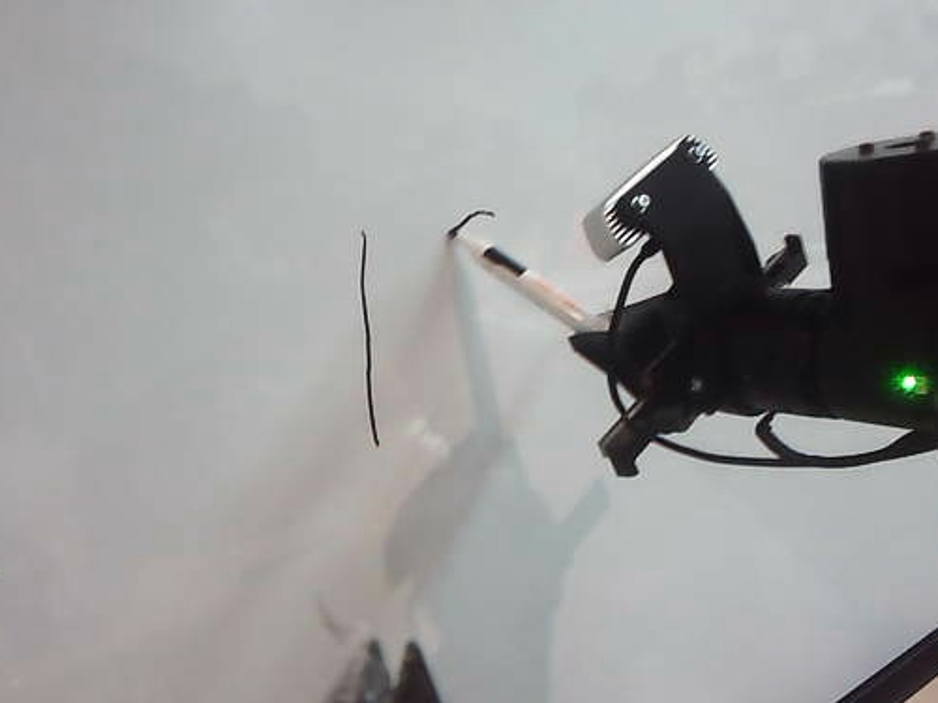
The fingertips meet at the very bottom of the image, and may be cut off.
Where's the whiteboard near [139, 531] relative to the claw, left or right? Left
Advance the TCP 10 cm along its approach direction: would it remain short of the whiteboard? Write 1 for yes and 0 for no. 1
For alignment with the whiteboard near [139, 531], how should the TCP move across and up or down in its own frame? 16.9 cm to the left, 23.4 cm down
